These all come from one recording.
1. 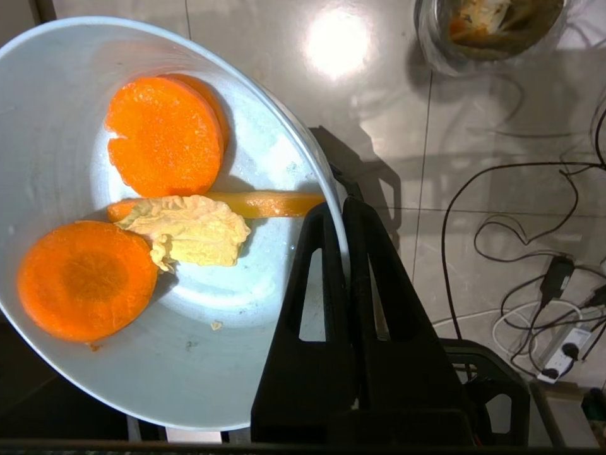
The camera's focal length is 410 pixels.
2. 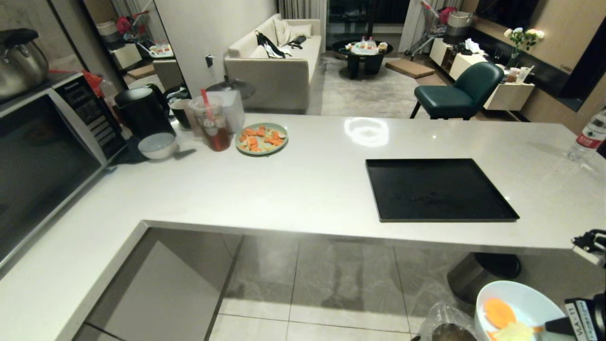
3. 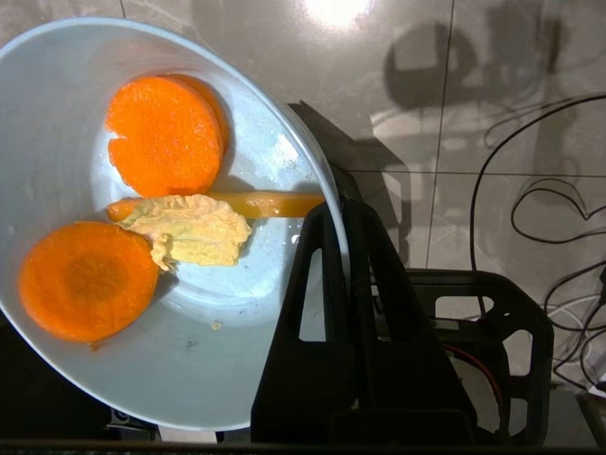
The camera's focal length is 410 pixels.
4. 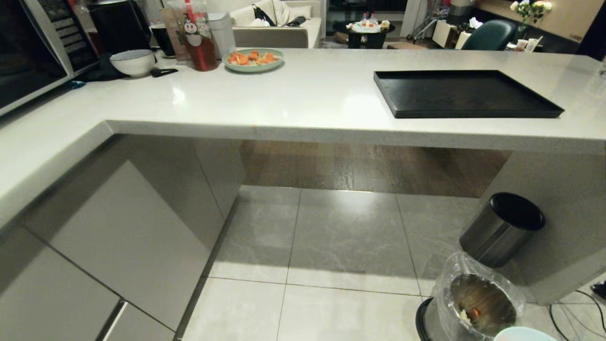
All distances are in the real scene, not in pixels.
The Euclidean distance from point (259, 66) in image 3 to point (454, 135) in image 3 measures 39.7 cm.
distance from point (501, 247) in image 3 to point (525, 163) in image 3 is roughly 19.1 cm
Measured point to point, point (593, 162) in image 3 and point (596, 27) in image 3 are 23.5 cm apart.
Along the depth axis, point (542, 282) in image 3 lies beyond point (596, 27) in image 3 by 23.9 cm.
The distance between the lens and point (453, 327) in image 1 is 128.0 cm.
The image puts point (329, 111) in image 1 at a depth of 107.0 cm.
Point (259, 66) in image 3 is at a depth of 78.6 cm.
